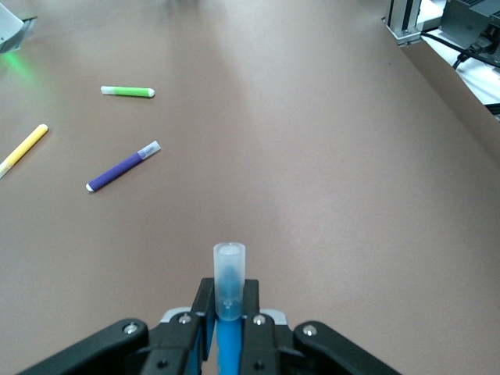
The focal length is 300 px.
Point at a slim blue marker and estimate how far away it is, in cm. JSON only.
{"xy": [143, 154], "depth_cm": 49.1}
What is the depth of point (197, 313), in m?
0.12
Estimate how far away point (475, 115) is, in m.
0.40
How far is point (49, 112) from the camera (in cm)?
64.1
